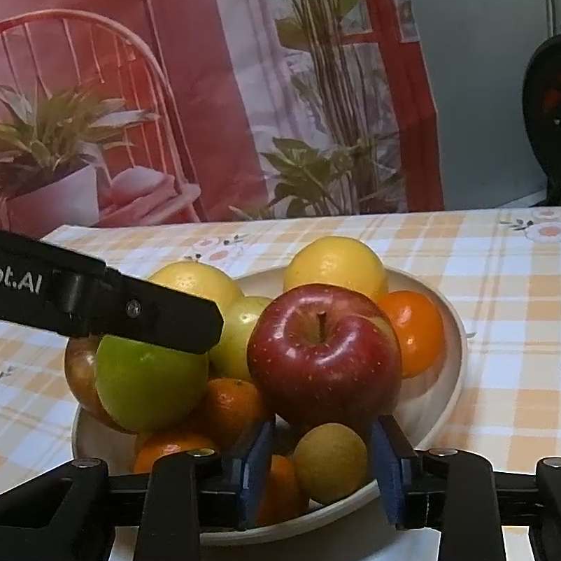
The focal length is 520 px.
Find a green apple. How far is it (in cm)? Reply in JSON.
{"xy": [147, 387], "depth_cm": 18.0}
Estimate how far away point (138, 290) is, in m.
0.135
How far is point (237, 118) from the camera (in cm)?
78.4
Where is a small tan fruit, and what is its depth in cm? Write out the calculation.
Position in the image: (330, 457)
Edges: (314, 427), (347, 495)
Span in the image = √((347 − 314)² + (495 − 427)²) = 76 px
Physical span ≈ 2.6 cm
Distance = focal length × physical span ÷ span in the image = 520 × 2.6 ÷ 76 = 17.8 cm
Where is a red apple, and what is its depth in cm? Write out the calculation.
Position in the image: (322, 349)
Edges: (246, 352), (401, 364)
Span in the image = √((401 − 246)² + (364 − 352)²) = 155 px
Physical span ≈ 6.1 cm
Distance = focal length × physical span ÷ span in the image = 520 × 6.1 ÷ 155 = 20.5 cm
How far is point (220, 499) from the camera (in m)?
0.092
